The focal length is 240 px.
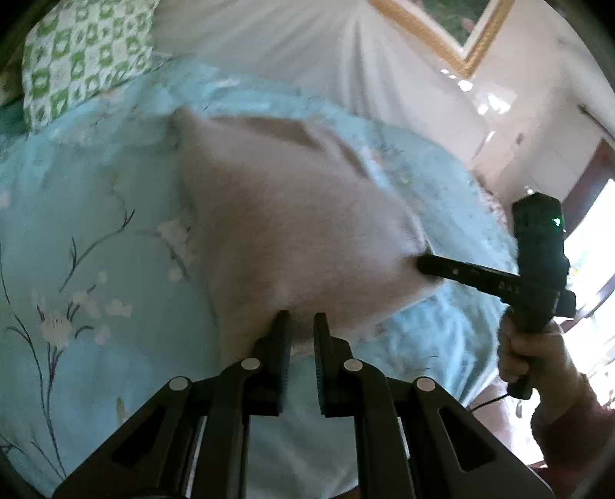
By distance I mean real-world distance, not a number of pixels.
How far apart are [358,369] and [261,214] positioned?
10.3 cm

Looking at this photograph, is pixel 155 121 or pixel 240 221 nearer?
pixel 240 221

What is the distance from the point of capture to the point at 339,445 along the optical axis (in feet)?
0.388

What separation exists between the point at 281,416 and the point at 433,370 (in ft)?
0.523

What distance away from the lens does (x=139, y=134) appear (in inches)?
8.00

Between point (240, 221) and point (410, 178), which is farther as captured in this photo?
point (410, 178)

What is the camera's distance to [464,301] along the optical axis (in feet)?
0.920

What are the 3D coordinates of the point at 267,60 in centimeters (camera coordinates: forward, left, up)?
(42.2, 8.7, 47.9)

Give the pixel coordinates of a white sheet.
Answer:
(308, 50)

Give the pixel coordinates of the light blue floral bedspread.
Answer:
(85, 215)

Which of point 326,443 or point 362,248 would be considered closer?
point 326,443

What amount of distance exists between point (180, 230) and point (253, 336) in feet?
0.349

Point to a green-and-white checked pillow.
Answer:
(85, 54)

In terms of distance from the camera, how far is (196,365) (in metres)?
0.115

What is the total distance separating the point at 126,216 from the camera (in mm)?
146

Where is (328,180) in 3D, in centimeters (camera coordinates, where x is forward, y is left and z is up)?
(18.9, -2.1, 6.5)

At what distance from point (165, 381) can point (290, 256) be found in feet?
0.333

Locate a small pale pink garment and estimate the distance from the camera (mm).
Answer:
(292, 215), 149 mm

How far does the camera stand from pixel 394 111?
2.003ft

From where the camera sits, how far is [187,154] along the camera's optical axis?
0.179 m

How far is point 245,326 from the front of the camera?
0.115 m
